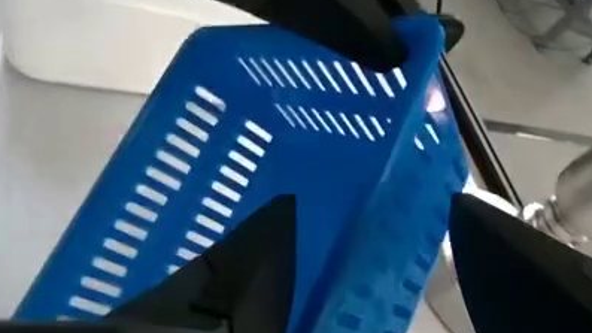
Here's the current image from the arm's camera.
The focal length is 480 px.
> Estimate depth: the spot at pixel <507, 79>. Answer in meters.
Around 2.490 m.
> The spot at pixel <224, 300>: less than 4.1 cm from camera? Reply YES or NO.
NO
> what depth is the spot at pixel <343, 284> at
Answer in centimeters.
About 9.4 cm.
